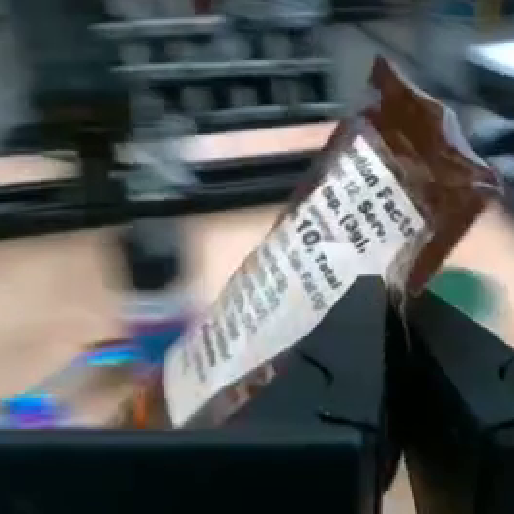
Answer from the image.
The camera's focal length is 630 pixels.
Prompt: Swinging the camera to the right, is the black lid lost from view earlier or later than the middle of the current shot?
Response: Earlier

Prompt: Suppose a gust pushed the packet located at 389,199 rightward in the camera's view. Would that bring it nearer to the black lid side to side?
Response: No

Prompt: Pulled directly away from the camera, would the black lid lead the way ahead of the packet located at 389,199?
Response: Yes

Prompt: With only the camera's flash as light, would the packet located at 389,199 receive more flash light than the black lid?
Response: Yes

